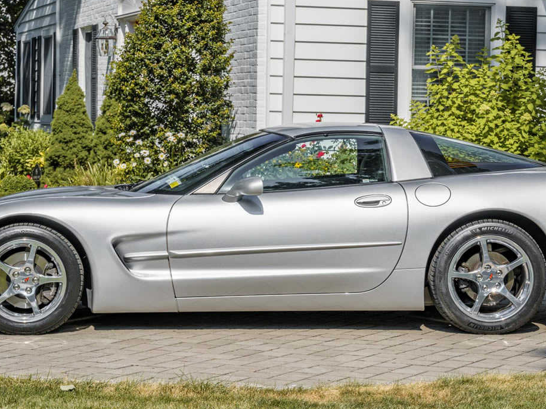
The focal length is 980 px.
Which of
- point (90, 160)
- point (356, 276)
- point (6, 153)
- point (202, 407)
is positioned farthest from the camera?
point (6, 153)

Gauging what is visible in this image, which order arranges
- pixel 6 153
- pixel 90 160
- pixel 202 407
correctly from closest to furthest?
pixel 202 407 → pixel 90 160 → pixel 6 153

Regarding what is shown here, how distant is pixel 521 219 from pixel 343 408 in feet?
8.15

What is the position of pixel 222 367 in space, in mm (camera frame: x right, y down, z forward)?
(-296, 947, 5697)

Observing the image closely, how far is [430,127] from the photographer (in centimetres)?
1116

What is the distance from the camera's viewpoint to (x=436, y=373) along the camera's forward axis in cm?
563

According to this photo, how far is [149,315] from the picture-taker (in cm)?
728

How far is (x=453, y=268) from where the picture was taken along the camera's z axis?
6557 mm

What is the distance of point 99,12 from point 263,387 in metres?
13.3

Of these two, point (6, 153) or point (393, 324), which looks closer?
point (393, 324)

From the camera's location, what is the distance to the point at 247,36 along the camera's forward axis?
12.0 m

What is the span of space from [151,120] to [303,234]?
21.1 feet

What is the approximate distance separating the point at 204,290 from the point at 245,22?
248 inches

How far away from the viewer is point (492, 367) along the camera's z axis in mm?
5818

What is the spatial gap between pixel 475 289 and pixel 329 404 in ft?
7.14

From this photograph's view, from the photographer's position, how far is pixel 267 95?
11739 mm

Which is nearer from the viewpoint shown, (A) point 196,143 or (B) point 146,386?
(B) point 146,386

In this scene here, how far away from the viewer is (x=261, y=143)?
6.84 meters

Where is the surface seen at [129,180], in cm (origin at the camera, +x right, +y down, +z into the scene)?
(-187, -31, 1282)

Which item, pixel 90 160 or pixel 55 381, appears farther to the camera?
pixel 90 160

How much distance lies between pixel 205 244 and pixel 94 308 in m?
0.85

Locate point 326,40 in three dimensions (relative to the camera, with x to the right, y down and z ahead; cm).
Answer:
(64, -197, 1183)

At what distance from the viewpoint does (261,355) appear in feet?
19.8
